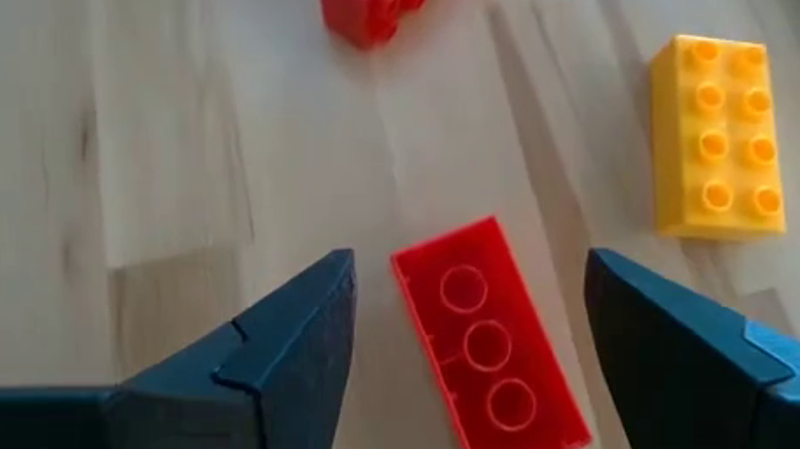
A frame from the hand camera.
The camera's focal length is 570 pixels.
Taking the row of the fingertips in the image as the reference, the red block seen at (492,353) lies below it.
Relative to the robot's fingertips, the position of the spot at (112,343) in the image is lower.
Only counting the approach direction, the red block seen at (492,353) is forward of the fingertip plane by 3.0cm.
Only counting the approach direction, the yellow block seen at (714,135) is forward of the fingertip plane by 7.2cm.
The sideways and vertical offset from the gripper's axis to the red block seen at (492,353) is 0.8cm right and 4.3cm down.
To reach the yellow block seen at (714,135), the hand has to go right.
